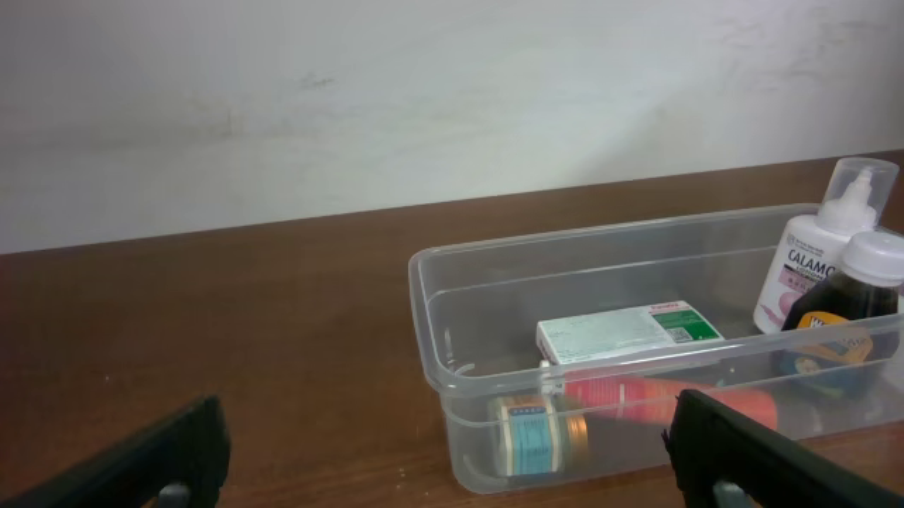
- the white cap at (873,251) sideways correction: right by 9.3 inches
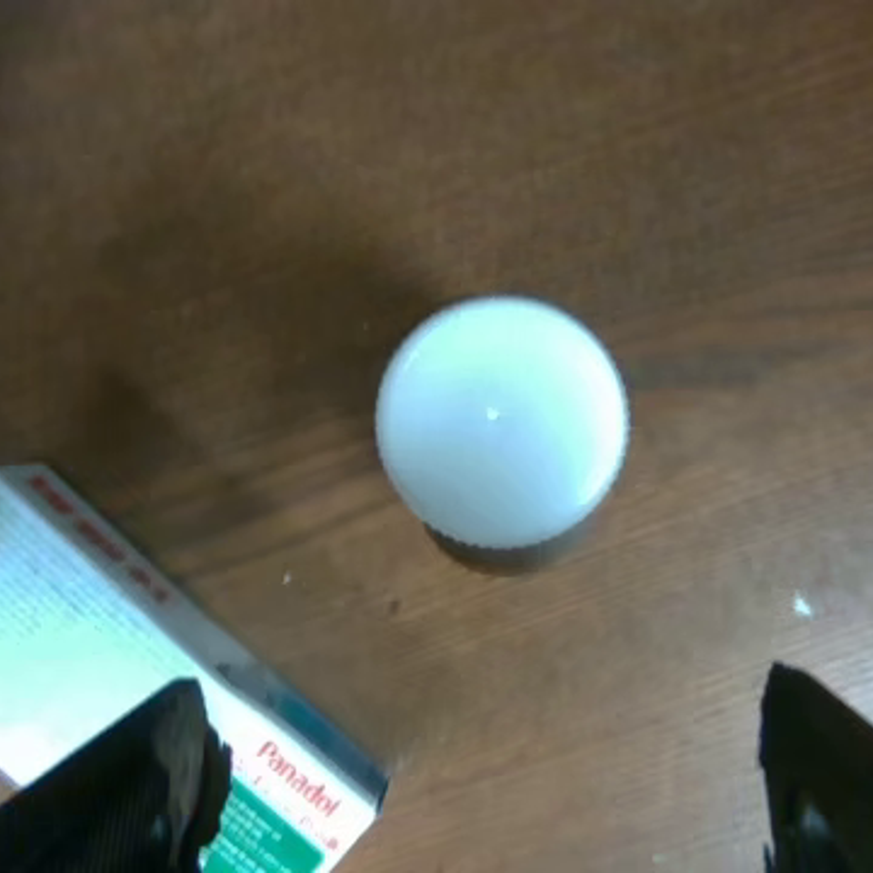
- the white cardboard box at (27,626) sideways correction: left by 3.8 inches
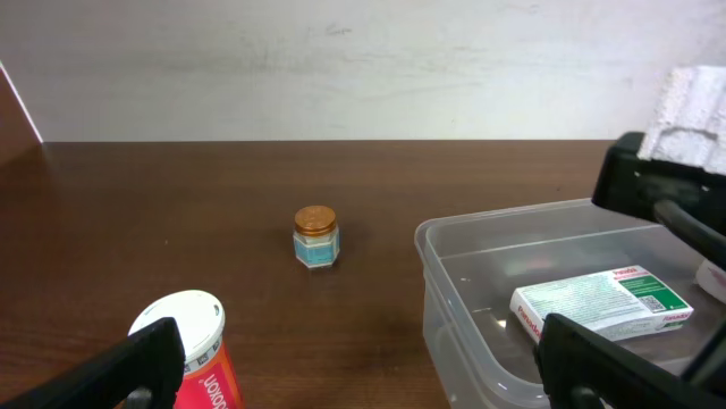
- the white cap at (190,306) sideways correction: left by 3.0 inches
